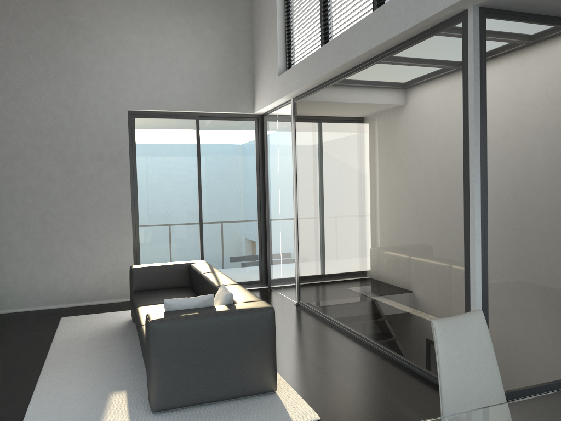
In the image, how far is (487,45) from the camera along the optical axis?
10.7 ft

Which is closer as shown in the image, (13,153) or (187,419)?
(187,419)

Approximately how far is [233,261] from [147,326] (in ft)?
13.8

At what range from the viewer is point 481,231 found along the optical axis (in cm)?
329

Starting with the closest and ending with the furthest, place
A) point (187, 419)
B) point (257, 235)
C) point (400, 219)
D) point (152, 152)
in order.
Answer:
1. point (187, 419)
2. point (400, 219)
3. point (152, 152)
4. point (257, 235)

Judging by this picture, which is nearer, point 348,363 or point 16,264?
point 348,363

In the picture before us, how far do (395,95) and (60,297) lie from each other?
16.9 ft

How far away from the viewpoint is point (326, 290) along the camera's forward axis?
219 inches

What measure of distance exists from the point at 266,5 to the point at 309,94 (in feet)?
5.84

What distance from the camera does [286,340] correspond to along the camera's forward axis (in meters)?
4.90

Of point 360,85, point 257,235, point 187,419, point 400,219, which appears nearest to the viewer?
point 187,419

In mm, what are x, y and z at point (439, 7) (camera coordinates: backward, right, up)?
(-3293, 1079, 1372)

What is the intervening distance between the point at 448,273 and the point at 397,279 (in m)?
0.68

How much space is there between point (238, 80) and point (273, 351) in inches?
190

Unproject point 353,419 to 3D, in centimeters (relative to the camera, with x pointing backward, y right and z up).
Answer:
(-320, 48, -138)

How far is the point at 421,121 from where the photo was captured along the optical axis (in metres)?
3.78

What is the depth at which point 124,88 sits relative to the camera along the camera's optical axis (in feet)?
22.3

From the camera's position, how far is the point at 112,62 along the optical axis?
6726 millimetres

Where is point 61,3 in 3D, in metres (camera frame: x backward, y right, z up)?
(-6.49, -2.92, 2.76)

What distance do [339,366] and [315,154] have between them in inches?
99.7

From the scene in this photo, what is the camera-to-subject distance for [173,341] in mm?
3325

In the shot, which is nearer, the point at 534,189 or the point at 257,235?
the point at 534,189

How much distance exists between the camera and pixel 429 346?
3800mm
